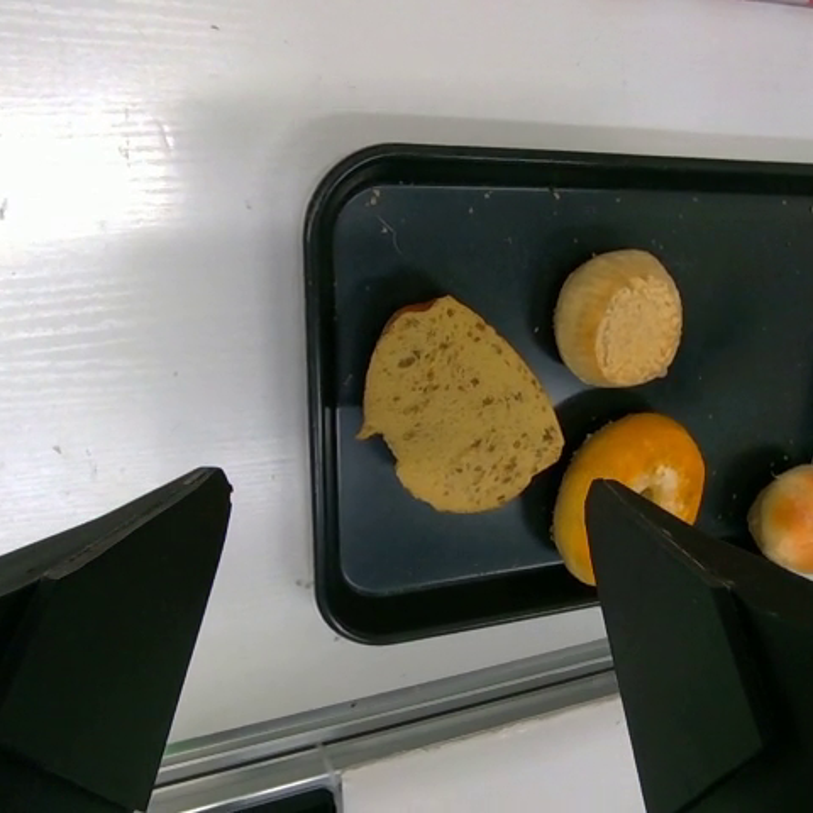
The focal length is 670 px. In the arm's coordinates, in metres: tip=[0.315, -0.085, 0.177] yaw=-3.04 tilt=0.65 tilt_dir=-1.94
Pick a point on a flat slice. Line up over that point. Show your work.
Flat slice: pixel (459, 409)
Where the gripper would land: (307, 353)
Error right in the picture ≈ 0.068 m
Error up in the picture ≈ -0.031 m
Picture right, in the arm's axes = (cos(yaw), sin(yaw)) = (cos(-3.04), sin(-3.04)) = (-0.995, -0.101)
Picture up, in the arm's axes = (-sin(yaw), cos(yaw)) = (0.101, -0.995)
Move = error right × picture right + error up × picture up = 0.068 × (-0.995, -0.101) + (-0.031) × (0.101, -0.995) = (-0.071, 0.024) m
New position = tip + move = (0.315, -0.085) + (-0.071, 0.024) = (0.244, -0.061) m
Length of the move = √((-0.071)² + 0.024²) = 0.075 m
Already lined up (within 0.02 m)? 0.075 ≥ 0.02, so no
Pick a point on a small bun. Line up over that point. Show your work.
Small bun: pixel (617, 315)
Where the gripper would land: (307, 353)
Error right in the picture ≈ 0.138 m
Error up in the picture ≈ 0.011 m
Picture right, in the arm's axes = (cos(yaw), sin(yaw)) = (cos(-3.04), sin(-3.04)) = (-0.995, -0.101)
Picture up, in the arm's axes = (-sin(yaw), cos(yaw)) = (0.101, -0.995)
Move = error right × picture right + error up × picture up = 0.138 × (-0.995, -0.101) + 0.011 × (0.101, -0.995) = (-0.136, -0.025) m
New position = tip + move = (0.315, -0.085) + (-0.136, -0.025) = (0.179, -0.110) m
Length of the move = √((-0.136)² + (-0.025)²) = 0.138 m
Already lined up (within 0.02 m)? 0.138 ≥ 0.02, so no
